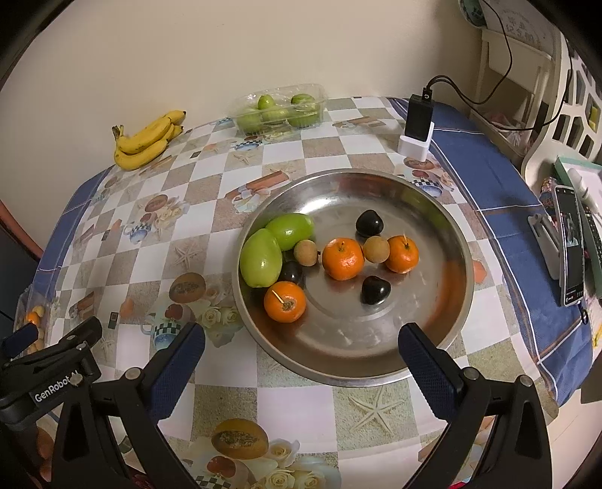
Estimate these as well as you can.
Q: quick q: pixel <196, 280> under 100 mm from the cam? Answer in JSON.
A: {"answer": false}
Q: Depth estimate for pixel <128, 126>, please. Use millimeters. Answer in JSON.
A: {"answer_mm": 436}
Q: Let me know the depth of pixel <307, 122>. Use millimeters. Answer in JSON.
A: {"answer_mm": 375}
